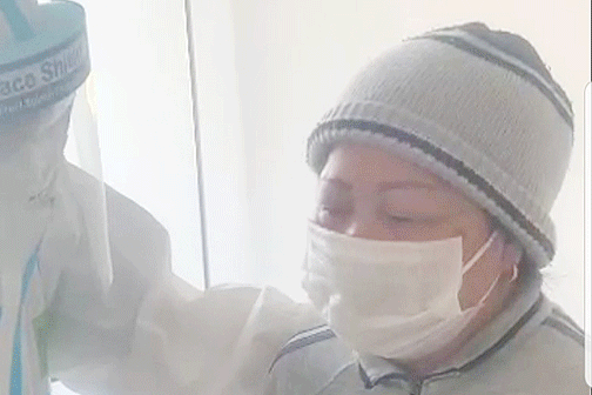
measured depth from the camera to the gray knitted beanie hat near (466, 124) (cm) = 147.1
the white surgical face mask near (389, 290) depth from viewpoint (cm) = 152.7
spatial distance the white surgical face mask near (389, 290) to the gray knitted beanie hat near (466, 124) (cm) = 14.8
